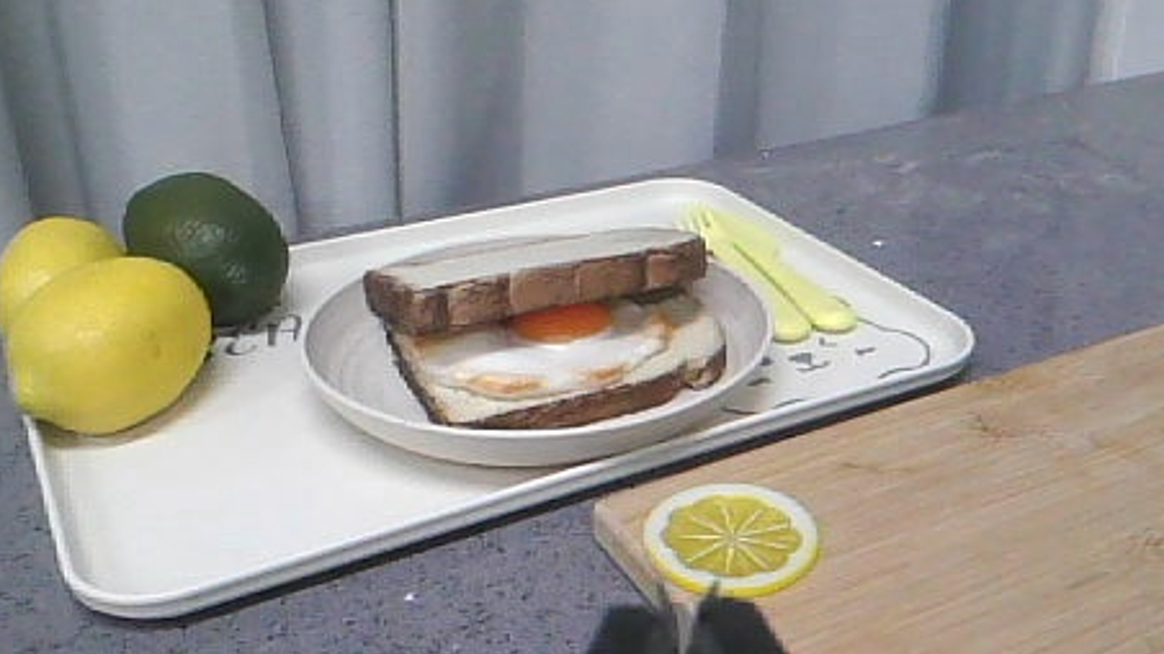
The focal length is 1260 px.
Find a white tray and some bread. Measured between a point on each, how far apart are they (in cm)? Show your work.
White tray: pixel (245, 493), depth ≈ 47.3 cm
Bread: pixel (485, 281), depth ≈ 49.3 cm
Difference in the image plane ≈ 11.8 cm
Depth difference = 49.3 − 47.3 = 2.0 cm
Total distance = √(difference in the image plane² + depth difference²) = √(11.8² + 2.0²) = 12.0 cm
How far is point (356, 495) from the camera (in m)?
0.47
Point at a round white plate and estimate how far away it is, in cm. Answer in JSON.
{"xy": [348, 356], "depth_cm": 56.3}
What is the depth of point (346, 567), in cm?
43.8
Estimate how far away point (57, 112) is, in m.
0.66
